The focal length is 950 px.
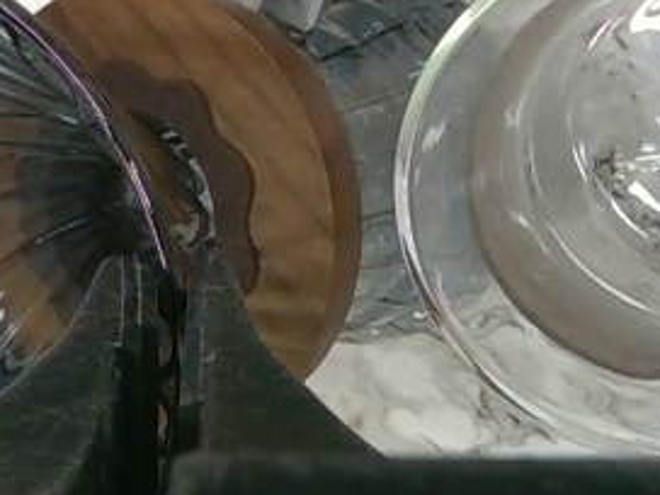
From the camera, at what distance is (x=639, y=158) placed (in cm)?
25.8

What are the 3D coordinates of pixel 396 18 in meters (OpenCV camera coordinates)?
(0.016, -0.057, 0.236)

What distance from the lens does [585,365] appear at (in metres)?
0.16

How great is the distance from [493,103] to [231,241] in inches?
2.38

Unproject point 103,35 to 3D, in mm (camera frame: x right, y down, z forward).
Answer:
(-48, -45, 194)

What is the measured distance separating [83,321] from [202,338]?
0.01 m

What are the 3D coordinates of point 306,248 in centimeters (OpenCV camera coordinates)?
(-0.5, 0.0, 18.3)

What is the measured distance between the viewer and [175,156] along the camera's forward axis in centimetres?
18.8

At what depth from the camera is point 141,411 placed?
0.09 metres

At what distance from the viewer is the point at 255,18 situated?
0.18m

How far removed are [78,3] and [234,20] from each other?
39 millimetres

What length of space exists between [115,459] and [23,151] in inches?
4.81

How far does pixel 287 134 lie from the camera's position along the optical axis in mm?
180

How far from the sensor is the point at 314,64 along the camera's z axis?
0.20 metres

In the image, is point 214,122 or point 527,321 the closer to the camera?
point 527,321

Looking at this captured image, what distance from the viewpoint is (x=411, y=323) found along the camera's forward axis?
295mm

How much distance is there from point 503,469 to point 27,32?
12.6cm

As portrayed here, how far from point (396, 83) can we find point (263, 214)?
5.6cm

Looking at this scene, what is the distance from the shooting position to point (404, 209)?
0.475ft
